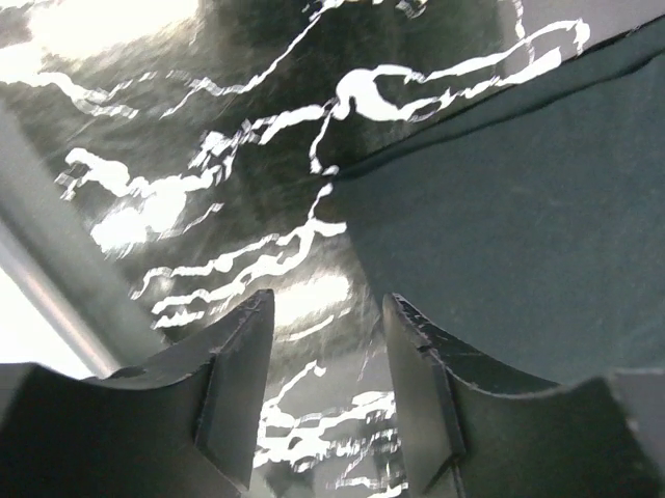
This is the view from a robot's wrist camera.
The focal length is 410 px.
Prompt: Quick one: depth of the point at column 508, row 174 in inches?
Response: Roughly 7.3 inches.

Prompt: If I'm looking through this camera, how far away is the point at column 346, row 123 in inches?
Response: Roughly 6.3 inches.

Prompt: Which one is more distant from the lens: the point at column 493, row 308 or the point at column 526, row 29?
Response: The point at column 493, row 308.

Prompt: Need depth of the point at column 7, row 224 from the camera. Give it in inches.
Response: Roughly 6.4 inches.

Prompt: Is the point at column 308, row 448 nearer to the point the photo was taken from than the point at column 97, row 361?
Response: No.

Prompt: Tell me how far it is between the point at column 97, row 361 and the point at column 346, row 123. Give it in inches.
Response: Roughly 6.6 inches.

